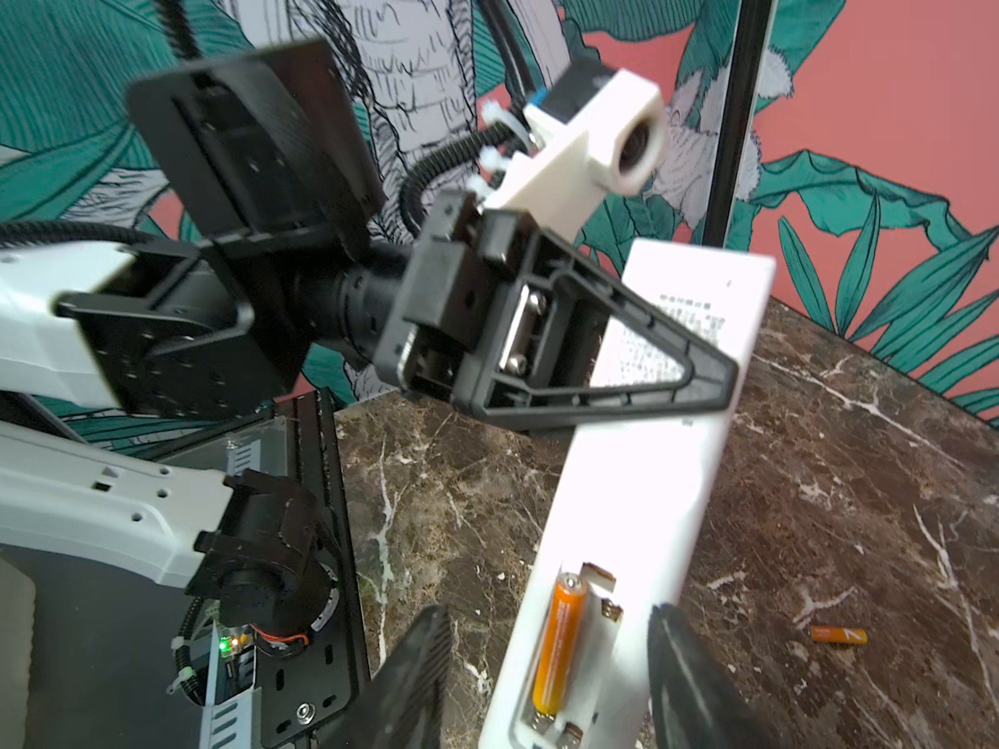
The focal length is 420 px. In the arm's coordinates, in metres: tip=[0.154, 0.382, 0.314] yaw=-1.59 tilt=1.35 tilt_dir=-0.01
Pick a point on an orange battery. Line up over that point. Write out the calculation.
Orange battery: at (569, 602)
Where the gripper would land: (553, 712)
Gap right in the image ≈ 0.007 m
Gap up in the image ≈ 0.022 m
Image right, in the arm's axes = (cos(yaw), sin(yaw)) = (cos(-1.59), sin(-1.59)) = (-0.019, -1.000)
Image up, in the arm's axes = (-sin(yaw), cos(yaw)) = (1.000, -0.019)
Move = gap right × image right + gap up × image up = 0.007 × (-0.019, -1.000) + 0.022 × (1.000, -0.019) = (0.022, -0.007) m
New position = tip + move = (0.154, 0.382) + (0.022, -0.007) = (0.176, 0.375) m
Distance to move = √(0.022² + (-0.007)²) = 0.023 m
Already lined up (within 0.02 m)? 0.023 ≥ 0.02, so no
